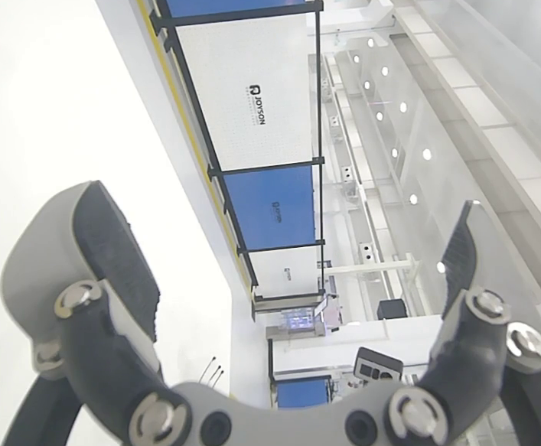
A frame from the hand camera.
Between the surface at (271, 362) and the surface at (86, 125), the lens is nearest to the surface at (86, 125).
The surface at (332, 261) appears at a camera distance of 18.4 ft.
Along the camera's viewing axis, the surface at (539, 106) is 12.5 ft out.
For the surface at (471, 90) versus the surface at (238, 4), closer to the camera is the surface at (238, 4).
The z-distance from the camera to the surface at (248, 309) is 14.4 ft.
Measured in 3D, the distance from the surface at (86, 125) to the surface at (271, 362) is 16.4 ft.
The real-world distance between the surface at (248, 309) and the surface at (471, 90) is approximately 14.0 ft.
